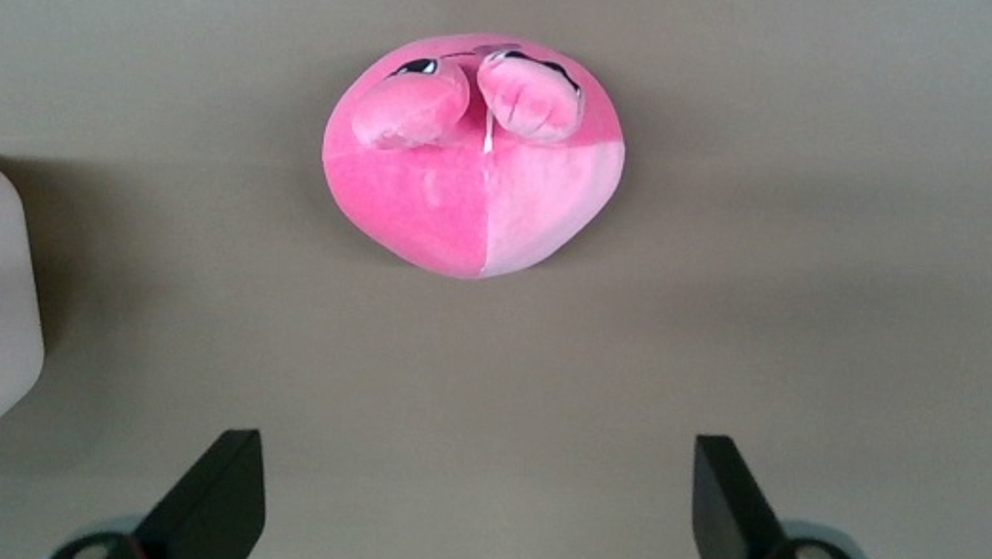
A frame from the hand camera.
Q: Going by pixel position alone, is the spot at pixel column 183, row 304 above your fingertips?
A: Yes.
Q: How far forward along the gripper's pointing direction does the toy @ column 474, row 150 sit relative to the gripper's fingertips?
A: Roughly 0.233 metres.
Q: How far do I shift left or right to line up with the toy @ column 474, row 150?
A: Something like 0.019 metres left.
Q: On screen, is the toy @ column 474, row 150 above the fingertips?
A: Yes.
